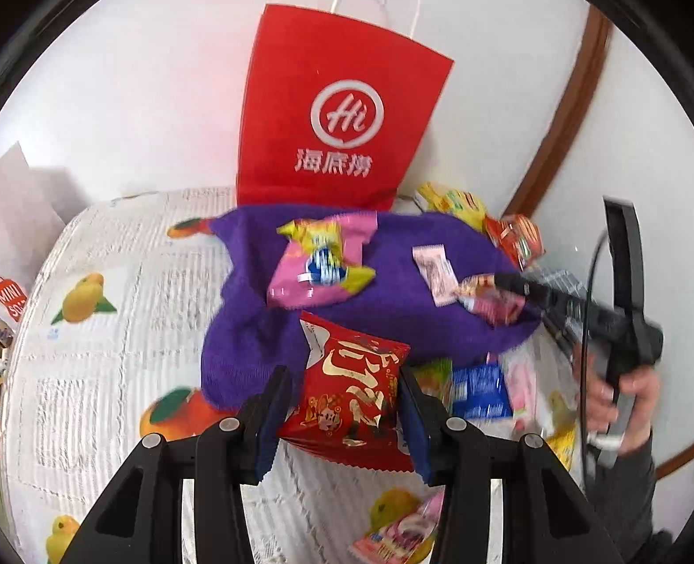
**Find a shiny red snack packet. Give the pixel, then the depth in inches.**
(x=351, y=393), 3.6 inches

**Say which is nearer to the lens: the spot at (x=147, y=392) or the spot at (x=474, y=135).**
the spot at (x=147, y=392)

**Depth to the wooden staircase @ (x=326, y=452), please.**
wooden staircase not visible

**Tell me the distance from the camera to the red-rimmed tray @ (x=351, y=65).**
red-rimmed tray not found

